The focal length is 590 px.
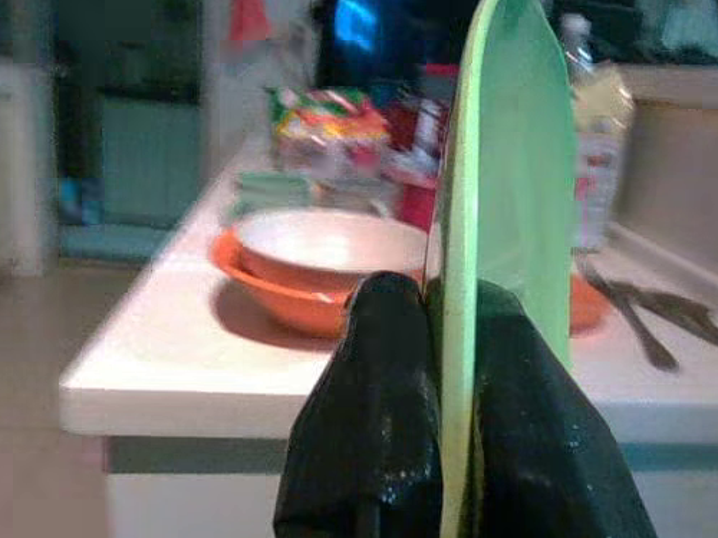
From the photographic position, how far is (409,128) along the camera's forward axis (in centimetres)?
78.3

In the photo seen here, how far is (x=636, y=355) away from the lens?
47.3 centimetres

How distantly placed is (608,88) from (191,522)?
25.68 inches

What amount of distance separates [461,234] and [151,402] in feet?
1.134

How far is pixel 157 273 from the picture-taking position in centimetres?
55.7

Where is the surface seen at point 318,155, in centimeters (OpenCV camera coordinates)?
(-5.3, -14.8, 75.8)

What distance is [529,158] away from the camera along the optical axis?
0.620ft

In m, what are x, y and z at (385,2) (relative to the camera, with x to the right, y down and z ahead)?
(0.039, -0.392, 0.840)

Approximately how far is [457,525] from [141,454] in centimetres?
37.6

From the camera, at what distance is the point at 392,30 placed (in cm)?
85.2

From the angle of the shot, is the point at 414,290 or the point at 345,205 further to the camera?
the point at 345,205

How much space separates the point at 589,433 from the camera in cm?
6.1

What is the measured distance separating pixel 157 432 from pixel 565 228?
29.0 centimetres

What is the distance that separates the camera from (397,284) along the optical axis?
0.082 metres

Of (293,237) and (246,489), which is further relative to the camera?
(293,237)

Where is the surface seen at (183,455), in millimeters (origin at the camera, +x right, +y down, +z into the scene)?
(-116, 123, 396)

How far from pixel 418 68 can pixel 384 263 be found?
0.475 m

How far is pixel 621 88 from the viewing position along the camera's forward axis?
695 millimetres

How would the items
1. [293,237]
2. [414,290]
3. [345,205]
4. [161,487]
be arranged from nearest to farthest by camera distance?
[414,290] < [161,487] < [293,237] < [345,205]

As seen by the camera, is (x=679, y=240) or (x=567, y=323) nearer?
(x=567, y=323)

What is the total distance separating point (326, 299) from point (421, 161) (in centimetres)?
42.3

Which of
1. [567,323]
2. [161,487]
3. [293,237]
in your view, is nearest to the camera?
[567,323]

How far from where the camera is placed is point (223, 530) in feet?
1.360
